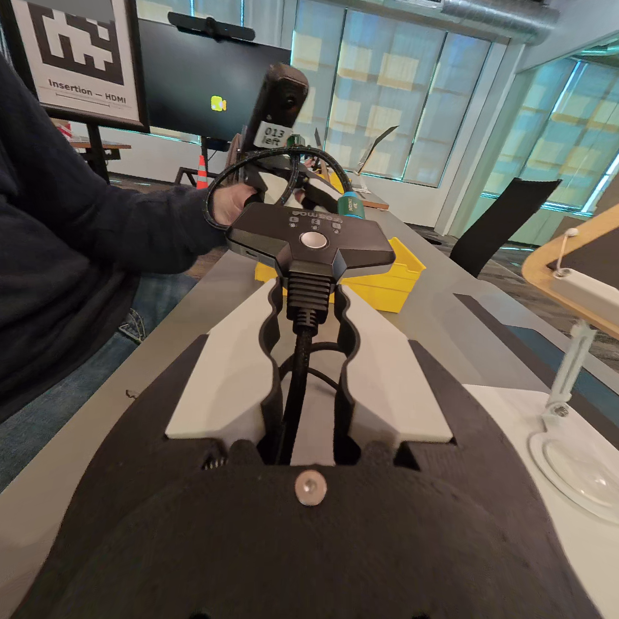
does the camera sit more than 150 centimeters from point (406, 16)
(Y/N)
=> Y.
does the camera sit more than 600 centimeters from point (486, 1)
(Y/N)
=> N.
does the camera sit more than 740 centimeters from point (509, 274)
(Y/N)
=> N.
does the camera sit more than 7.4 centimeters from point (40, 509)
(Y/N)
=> Y.
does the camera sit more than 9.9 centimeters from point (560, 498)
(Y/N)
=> Y.
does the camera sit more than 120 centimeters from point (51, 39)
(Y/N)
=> N.
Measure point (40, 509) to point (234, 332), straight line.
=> About 21.8 centimeters, straight-line.
